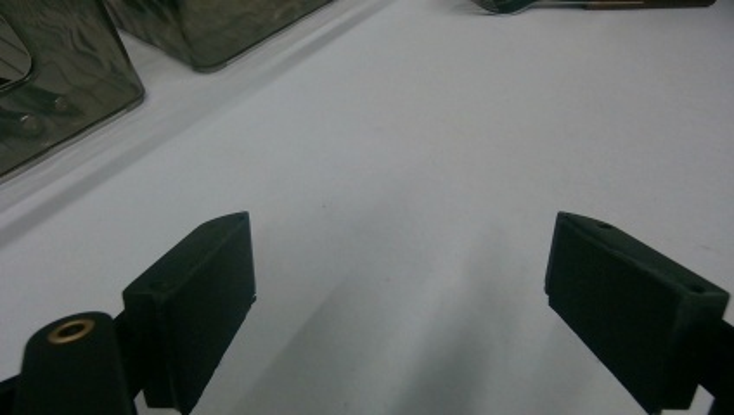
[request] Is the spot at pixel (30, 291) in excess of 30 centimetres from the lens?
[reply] no
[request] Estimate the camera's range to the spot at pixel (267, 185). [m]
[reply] 0.16 metres
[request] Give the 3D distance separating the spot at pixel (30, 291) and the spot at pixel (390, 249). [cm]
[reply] 12 centimetres
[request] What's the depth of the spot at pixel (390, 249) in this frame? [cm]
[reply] 14 centimetres
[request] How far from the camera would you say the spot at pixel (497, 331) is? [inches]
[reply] 5 inches
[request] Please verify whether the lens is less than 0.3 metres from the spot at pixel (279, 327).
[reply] yes
